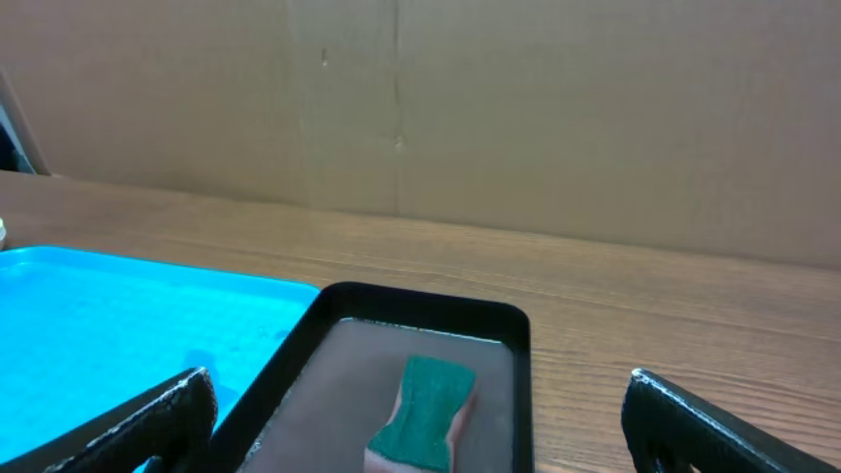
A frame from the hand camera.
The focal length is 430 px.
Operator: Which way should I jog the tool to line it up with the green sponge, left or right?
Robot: right
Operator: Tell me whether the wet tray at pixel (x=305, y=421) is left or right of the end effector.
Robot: left
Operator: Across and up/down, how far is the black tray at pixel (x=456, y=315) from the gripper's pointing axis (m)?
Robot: right: 0.035 / down: 0.158
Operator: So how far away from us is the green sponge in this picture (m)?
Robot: 0.303
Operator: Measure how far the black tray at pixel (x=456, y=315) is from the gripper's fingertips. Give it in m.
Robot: 0.300
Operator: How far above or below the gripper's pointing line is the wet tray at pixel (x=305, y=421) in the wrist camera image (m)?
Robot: down: 0.179
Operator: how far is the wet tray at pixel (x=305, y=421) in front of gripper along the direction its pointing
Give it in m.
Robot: 0.151
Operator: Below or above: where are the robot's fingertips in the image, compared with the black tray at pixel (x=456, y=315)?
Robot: below
